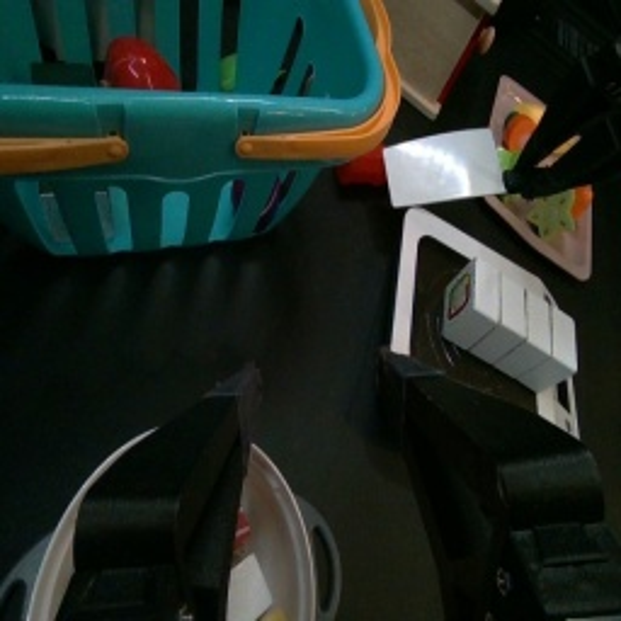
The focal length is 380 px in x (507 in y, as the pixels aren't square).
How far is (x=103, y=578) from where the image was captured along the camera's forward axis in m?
0.07

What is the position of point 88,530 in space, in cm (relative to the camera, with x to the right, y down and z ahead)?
(-4.1, 3.0, 6.9)

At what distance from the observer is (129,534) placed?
69mm

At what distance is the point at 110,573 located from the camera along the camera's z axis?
6.9 centimetres

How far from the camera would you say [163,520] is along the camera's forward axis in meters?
0.07

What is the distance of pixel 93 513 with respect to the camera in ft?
0.23

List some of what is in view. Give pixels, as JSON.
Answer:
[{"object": "white bowl", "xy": [280, 547]}]

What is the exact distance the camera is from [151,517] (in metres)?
0.07

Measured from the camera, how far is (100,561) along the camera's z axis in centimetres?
6.9

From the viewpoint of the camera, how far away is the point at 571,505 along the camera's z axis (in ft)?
0.23
